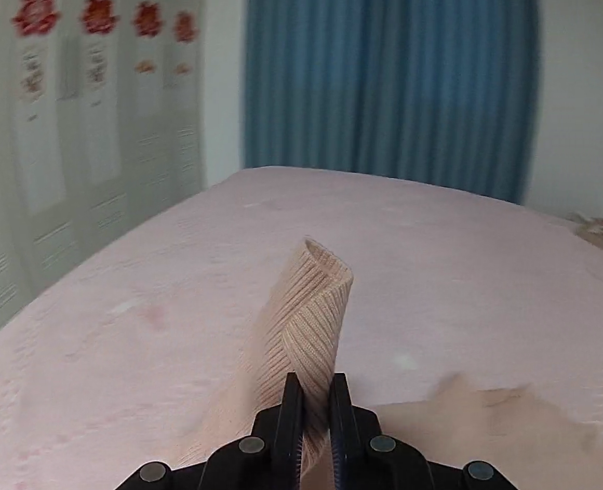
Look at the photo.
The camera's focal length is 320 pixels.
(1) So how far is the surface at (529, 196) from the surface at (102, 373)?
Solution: 2.18m
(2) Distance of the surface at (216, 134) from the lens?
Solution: 2.12m
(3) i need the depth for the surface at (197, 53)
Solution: 1.88m
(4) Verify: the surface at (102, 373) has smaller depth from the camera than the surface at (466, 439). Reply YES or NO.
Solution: NO
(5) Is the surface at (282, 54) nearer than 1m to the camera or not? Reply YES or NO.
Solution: NO
